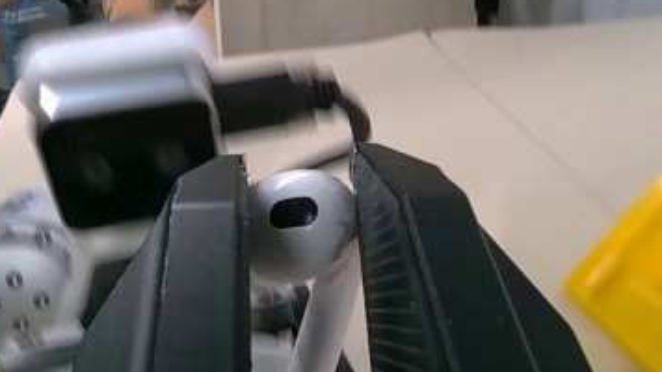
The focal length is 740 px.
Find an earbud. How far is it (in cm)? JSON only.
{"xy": [300, 211], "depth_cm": 9.9}
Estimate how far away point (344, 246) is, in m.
0.10
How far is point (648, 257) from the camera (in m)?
0.31
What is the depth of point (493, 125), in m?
0.56
